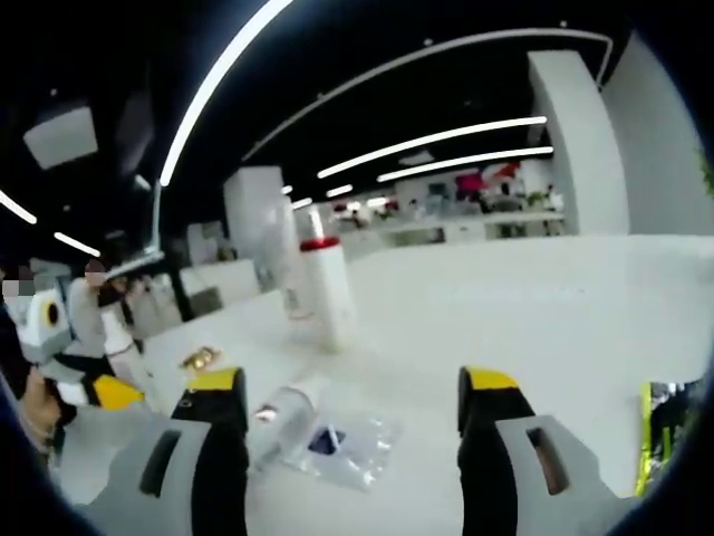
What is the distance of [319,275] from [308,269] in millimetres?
15

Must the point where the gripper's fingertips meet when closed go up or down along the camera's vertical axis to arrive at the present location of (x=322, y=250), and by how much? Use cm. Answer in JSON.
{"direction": "up", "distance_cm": 7.2}

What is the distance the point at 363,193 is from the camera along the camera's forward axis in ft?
16.576

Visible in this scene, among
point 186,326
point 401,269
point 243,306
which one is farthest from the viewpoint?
point 401,269

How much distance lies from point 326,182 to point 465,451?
523.8cm

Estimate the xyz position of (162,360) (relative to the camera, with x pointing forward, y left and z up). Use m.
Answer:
(0.276, 0.322, -0.157)

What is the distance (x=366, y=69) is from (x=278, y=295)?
270.7 centimetres

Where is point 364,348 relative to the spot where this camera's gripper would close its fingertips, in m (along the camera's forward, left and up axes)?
(0.135, 0.000, -0.040)

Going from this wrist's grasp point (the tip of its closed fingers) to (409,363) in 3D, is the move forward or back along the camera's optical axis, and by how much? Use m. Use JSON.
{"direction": "forward", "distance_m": 0.089}

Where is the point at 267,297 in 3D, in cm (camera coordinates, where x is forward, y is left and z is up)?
(58.6, 22.8, -8.0)

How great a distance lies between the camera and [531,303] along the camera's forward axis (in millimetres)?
262

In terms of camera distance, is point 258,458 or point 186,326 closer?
point 258,458

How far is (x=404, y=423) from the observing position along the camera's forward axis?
142mm

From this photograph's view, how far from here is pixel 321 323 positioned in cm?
26.0

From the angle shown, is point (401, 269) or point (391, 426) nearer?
point (391, 426)

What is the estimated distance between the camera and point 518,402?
66 mm

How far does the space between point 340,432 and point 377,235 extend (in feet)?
8.342

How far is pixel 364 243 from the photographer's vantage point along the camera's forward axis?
103.02 inches

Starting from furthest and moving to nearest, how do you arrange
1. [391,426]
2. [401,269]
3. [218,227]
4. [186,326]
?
[218,227], [401,269], [186,326], [391,426]

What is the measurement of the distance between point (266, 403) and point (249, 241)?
346.0 cm

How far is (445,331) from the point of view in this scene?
0.858 feet

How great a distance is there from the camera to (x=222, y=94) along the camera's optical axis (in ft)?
6.178

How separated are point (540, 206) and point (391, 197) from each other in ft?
10.324

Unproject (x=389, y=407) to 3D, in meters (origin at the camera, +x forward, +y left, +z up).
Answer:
(0.163, -0.028, -0.111)

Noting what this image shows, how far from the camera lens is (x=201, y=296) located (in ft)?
4.564

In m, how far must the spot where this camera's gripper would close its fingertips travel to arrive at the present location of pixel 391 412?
0.066

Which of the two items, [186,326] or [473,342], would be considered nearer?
[473,342]
